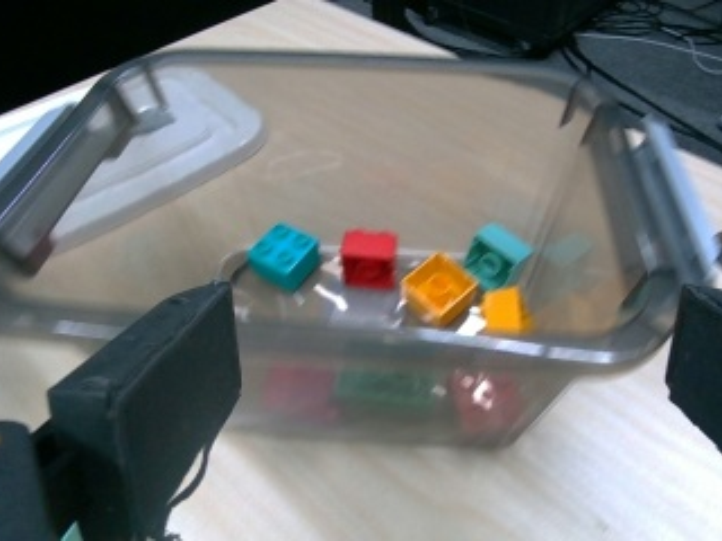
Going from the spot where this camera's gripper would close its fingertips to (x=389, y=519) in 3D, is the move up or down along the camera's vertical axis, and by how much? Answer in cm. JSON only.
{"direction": "down", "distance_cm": 11.0}

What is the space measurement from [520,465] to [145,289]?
220 mm

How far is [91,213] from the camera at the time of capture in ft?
0.764

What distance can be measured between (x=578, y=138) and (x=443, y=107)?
70 millimetres

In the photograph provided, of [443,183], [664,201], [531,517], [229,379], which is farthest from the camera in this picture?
[443,183]

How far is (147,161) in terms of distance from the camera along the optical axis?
262 mm

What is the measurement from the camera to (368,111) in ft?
0.856

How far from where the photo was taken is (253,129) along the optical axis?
0.277m

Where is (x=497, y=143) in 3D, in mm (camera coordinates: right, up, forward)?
(74, 69, 258)

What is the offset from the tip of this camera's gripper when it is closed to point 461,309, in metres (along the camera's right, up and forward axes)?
(0.039, -0.016, 0.168)

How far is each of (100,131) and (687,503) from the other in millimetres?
327

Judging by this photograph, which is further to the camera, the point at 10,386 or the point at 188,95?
the point at 10,386

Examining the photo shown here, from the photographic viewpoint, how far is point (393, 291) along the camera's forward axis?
1.003 ft

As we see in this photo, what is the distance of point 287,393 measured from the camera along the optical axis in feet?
0.665

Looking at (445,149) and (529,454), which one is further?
(445,149)

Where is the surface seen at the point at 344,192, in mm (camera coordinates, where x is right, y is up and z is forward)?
(-9, 48, 302)

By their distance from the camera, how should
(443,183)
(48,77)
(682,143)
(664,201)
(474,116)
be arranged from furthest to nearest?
(682,143) → (48,77) → (443,183) → (474,116) → (664,201)

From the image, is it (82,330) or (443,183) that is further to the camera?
(443,183)

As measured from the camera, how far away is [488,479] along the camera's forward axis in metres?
0.236

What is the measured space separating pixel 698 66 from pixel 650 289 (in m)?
1.960

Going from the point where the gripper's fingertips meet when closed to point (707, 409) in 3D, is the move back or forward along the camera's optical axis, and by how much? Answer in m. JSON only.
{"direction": "back", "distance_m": 0.032}

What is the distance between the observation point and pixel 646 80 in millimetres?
1564

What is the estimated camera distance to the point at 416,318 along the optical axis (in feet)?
0.932

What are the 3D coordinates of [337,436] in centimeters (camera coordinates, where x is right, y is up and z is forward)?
(-1.1, -8.4, 25.0)

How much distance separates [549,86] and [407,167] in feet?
0.289

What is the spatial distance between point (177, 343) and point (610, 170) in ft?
0.589

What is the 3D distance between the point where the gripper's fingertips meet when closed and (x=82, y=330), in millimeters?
108
